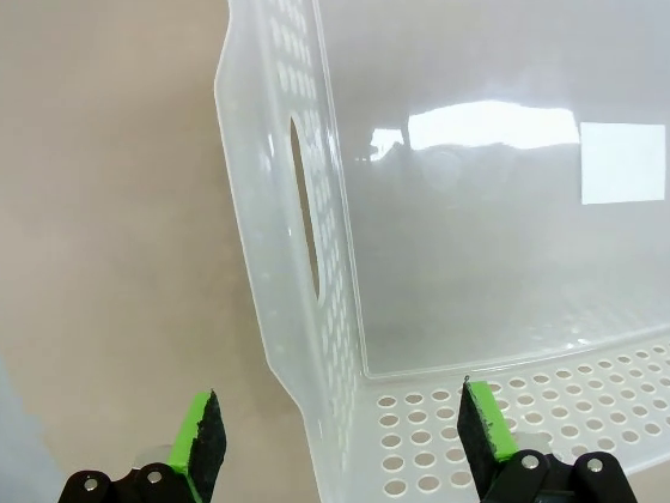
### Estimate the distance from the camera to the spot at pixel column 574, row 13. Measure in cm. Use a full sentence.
In camera coordinates, the spot at pixel column 574, row 13 has a depth of 14.2 cm.

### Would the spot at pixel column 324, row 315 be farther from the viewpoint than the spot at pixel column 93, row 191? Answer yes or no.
No

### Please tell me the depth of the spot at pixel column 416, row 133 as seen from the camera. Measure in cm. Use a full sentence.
The spot at pixel column 416, row 133 lies at roughly 16.1 cm from the camera.

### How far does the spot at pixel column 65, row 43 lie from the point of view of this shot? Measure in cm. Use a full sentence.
The depth of the spot at pixel column 65, row 43 is 15.2 cm.

